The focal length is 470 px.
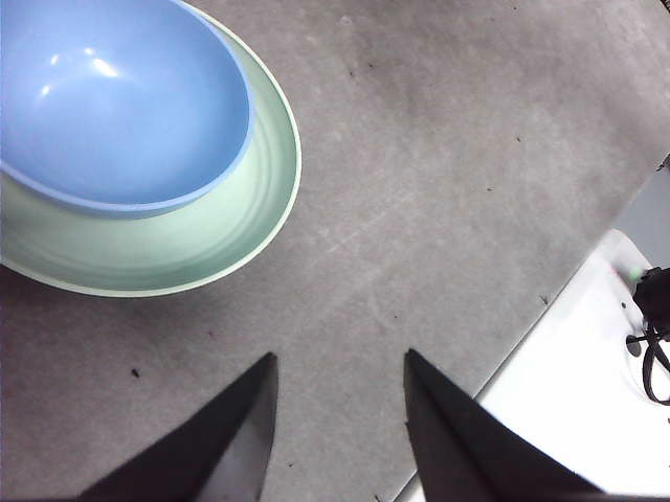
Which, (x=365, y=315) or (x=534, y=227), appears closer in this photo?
(x=365, y=315)

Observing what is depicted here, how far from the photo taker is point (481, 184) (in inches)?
16.73

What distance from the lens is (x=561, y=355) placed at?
15.71 inches

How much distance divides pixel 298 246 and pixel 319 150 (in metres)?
0.081

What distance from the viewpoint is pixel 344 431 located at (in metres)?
0.295

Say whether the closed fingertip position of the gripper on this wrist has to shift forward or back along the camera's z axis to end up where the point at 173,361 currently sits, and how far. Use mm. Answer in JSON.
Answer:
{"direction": "forward", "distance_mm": 141}

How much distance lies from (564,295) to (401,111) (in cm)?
21.8

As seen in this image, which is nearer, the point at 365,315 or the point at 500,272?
the point at 365,315

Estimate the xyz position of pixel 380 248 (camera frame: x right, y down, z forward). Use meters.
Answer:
(0.028, -0.002, 0.352)

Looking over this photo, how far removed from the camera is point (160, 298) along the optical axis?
274mm

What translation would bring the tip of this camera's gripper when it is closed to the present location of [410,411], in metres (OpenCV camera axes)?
(0.015, 0.008, -0.013)

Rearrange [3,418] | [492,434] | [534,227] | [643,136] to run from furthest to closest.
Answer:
[643,136]
[534,227]
[3,418]
[492,434]

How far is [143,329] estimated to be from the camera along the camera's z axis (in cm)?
26.4

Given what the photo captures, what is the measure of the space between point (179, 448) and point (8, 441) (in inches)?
7.86

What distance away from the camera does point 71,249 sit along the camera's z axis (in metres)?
0.250

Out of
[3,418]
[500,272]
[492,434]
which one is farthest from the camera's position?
[500,272]

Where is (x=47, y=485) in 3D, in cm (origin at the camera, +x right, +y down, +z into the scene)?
(-13.8, 11.0, 22.2)

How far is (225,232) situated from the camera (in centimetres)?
29.0

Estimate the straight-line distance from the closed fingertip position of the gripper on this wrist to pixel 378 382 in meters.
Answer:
0.203

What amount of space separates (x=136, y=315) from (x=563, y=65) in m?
0.534

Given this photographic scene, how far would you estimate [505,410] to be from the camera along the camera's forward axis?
0.354 meters

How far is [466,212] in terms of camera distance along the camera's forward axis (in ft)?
1.328

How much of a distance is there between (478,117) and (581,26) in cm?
27.9

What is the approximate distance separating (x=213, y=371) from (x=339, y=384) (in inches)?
3.16

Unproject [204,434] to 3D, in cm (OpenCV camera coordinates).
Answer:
(-2.4, 3.2, 8.2)

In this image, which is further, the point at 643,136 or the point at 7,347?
the point at 643,136

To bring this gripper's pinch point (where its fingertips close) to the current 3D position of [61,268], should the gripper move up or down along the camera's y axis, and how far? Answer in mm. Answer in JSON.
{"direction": "up", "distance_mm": 21}
